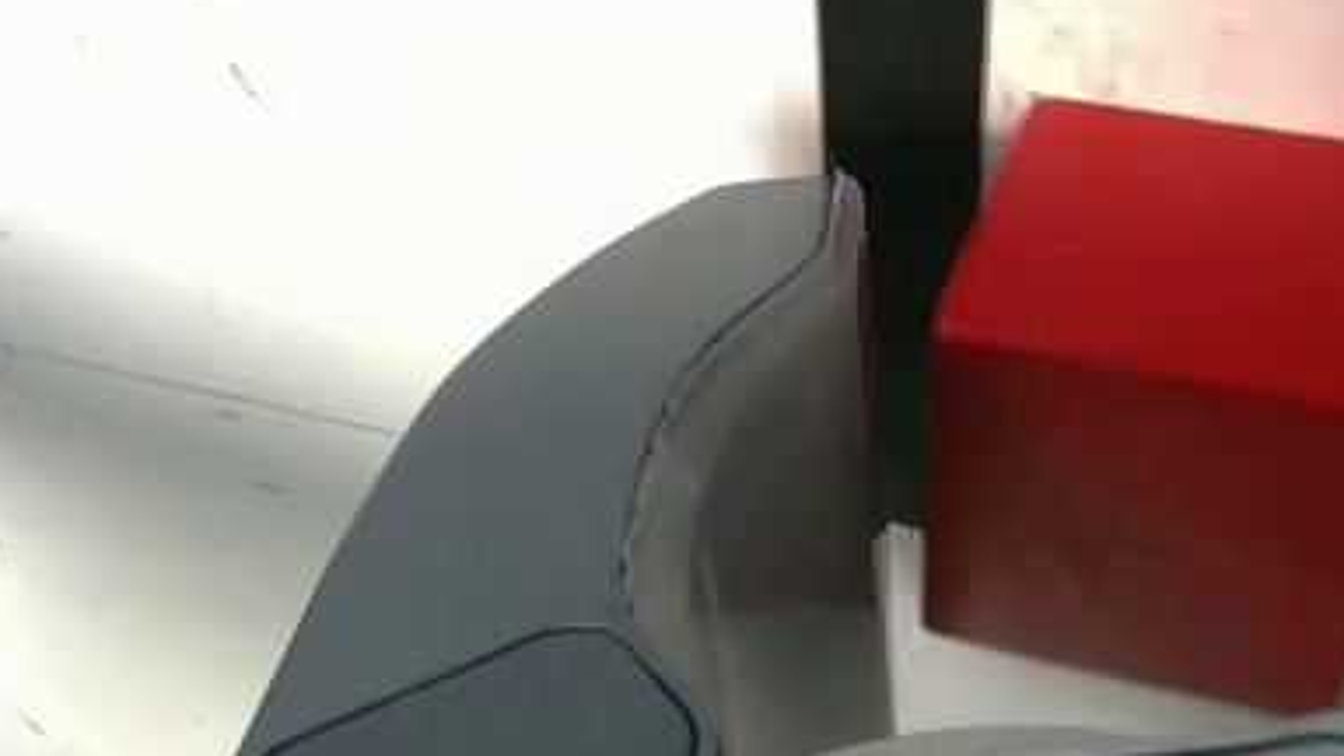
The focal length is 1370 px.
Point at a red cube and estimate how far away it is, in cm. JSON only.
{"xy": [1188, 316], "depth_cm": 11.3}
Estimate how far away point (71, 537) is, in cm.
26.1
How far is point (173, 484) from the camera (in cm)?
23.8
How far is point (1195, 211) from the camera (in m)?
0.123
